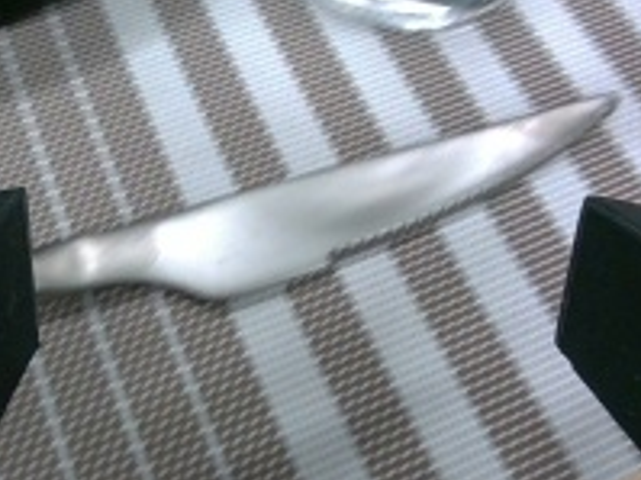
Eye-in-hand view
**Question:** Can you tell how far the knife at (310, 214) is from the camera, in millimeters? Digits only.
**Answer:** 142

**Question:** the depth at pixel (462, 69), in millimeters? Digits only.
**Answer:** 164

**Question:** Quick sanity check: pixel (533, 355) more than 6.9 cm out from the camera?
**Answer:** Yes

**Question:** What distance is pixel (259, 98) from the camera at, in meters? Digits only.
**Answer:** 0.16

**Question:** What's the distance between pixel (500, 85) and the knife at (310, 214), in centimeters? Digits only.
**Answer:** 6

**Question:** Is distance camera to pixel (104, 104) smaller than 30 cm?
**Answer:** Yes

